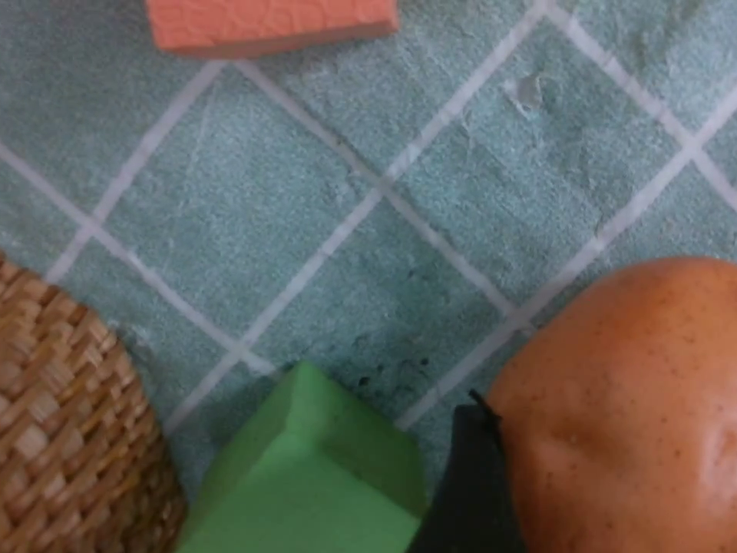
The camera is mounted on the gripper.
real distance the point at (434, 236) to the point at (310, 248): 3 cm
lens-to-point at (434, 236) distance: 15 cm
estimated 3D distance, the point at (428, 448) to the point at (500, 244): 5 cm
